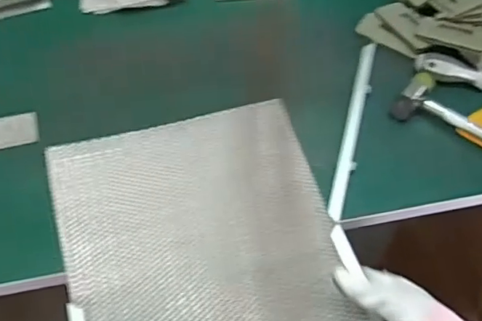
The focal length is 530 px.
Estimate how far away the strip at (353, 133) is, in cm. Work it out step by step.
Edges: (371, 43), (333, 221)
Actual span ≈ 19.8 cm
Span in pixels = sqrt((371 - 333)^2 + (221 - 43)^2) = 182 px
Depth = focal length * actual span / span in pixels = 530 * 19.8 / 182 = 57.7 cm
